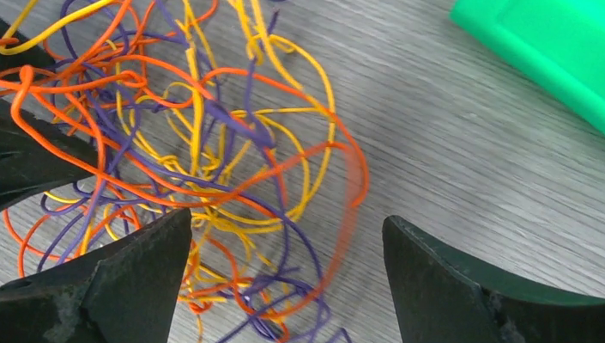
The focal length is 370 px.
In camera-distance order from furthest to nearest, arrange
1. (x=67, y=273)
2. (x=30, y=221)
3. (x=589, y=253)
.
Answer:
(x=30, y=221) → (x=589, y=253) → (x=67, y=273)

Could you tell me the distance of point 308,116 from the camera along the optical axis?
17.7 centimetres

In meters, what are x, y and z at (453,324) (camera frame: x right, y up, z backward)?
(0.035, -0.035, -0.086)

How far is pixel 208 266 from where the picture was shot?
0.594 ft

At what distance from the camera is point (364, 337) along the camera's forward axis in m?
0.17

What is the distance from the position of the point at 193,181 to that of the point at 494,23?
0.462ft

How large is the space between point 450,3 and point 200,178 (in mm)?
142

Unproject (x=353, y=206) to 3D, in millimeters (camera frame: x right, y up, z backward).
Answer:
(24, -17, -174)

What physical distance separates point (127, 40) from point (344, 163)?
0.406ft

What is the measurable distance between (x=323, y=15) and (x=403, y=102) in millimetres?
56

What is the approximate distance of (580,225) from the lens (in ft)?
0.54

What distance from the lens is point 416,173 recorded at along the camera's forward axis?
17.2 cm

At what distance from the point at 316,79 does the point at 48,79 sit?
124 millimetres

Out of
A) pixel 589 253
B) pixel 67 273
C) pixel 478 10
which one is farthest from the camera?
pixel 589 253

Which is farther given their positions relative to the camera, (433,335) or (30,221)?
(30,221)

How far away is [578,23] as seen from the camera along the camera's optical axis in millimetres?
125

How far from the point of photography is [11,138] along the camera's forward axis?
0.12m

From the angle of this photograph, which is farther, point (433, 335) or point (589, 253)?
point (589, 253)

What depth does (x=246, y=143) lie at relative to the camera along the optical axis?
17.9 cm

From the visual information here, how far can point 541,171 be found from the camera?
166mm

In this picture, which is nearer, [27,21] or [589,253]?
[589,253]

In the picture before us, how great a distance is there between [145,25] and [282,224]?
0.12 metres

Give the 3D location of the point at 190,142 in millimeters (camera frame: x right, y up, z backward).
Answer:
(-55, 14, -182)
